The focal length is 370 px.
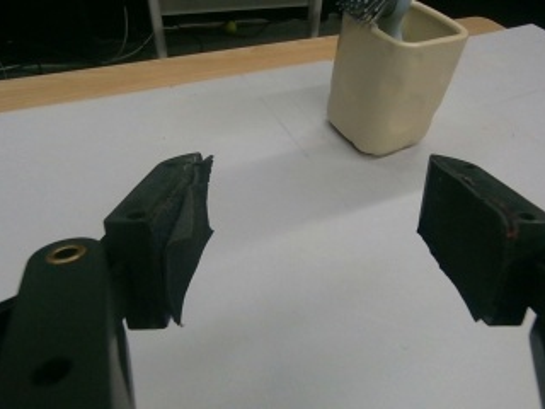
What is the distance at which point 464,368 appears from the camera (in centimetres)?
21.0

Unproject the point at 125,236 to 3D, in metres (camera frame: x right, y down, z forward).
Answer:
(-0.030, 0.006, 0.077)

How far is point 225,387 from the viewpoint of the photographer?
199mm

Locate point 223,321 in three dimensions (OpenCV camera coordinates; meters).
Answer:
(-0.029, 0.070, 0.224)

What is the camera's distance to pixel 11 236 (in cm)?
25.7

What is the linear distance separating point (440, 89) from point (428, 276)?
0.520 ft

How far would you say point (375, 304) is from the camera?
237 millimetres

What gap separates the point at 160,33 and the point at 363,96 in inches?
59.79

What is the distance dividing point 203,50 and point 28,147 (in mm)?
1745

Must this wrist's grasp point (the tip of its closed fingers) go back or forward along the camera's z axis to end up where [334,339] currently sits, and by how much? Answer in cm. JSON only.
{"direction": "forward", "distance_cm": 11.2}

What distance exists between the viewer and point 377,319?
0.229 meters

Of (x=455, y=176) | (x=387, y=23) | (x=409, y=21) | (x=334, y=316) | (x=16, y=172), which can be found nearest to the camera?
(x=455, y=176)

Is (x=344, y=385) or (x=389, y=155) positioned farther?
(x=389, y=155)

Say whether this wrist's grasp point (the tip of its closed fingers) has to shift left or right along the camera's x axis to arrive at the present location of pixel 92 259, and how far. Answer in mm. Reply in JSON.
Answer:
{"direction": "left", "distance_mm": 46}

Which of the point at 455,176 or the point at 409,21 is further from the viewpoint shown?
the point at 409,21

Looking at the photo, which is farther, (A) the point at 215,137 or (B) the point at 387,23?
(A) the point at 215,137

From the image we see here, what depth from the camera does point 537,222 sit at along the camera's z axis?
7.1 cm

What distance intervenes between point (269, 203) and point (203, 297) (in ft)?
0.302

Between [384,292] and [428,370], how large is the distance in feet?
0.176

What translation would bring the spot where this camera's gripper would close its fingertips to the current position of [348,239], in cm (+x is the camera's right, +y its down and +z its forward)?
(4.5, 3.0, 16.4)

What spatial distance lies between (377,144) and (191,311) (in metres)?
0.205

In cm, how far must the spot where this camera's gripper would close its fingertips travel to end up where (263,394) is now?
14.0

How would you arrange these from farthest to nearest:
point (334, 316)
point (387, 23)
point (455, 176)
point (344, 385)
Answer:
point (387, 23) → point (334, 316) → point (344, 385) → point (455, 176)

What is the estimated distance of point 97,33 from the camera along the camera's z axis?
1.716 m

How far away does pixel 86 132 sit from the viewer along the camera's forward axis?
337 millimetres

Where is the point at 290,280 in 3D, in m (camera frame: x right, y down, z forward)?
(0.012, 0.050, 0.245)

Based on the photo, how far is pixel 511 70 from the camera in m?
0.478
